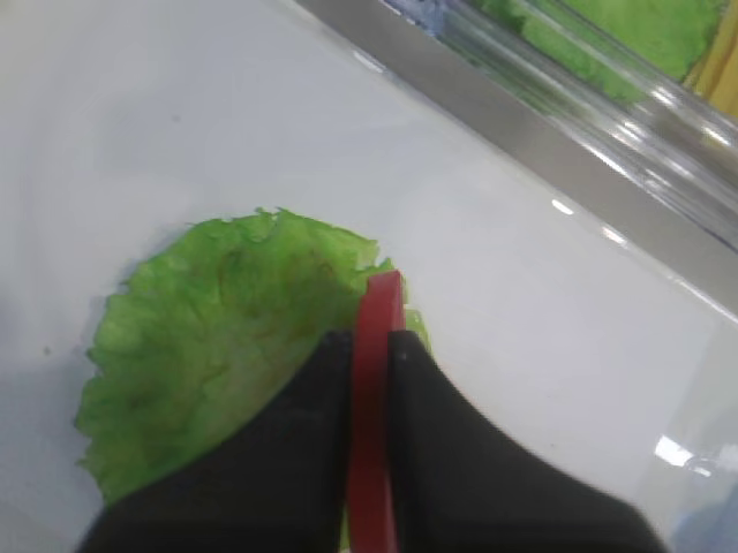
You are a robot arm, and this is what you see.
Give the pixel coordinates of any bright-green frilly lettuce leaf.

(224, 346)

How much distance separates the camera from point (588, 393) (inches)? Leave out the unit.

8.8

